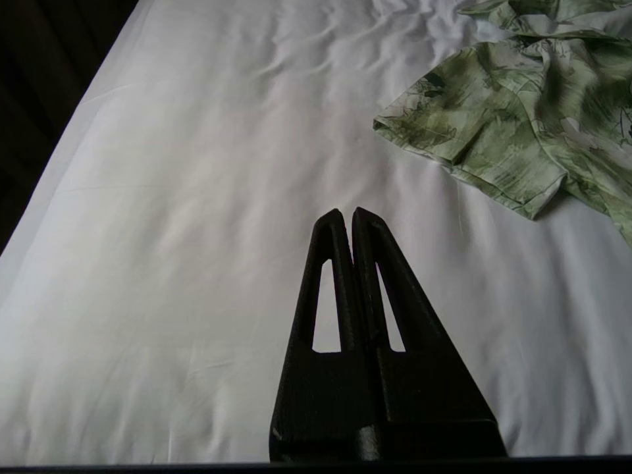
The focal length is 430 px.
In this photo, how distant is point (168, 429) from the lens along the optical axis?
0.850 ft

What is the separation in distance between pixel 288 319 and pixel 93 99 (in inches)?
12.78

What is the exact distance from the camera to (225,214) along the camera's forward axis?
357mm

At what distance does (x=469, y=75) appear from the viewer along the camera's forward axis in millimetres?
475

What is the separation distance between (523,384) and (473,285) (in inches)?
2.97

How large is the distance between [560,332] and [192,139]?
14.03 inches

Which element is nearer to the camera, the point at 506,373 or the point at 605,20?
the point at 506,373

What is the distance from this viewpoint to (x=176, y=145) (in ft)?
1.339

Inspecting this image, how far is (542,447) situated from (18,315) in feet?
1.198

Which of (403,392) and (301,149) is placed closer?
(403,392)

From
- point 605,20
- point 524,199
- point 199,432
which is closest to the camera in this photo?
point 199,432

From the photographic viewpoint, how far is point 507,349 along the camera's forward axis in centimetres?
29.6

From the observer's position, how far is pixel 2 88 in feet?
3.998

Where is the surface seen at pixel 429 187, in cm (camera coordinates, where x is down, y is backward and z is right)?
(-4.5, -38.8, 10.2)

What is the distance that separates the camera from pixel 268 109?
1.490ft

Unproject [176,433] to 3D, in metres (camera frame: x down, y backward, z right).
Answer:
(0.120, -0.258, -0.086)

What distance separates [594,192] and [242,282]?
0.977ft

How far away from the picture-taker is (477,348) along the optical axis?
11.60 inches

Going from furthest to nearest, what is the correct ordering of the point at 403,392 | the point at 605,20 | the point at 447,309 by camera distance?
the point at 605,20 > the point at 447,309 > the point at 403,392

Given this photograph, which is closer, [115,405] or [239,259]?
[115,405]

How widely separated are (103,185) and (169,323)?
156mm

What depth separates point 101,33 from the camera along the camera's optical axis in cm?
161.7

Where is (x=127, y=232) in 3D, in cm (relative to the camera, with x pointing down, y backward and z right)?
(-0.4, -34.4, -15.4)
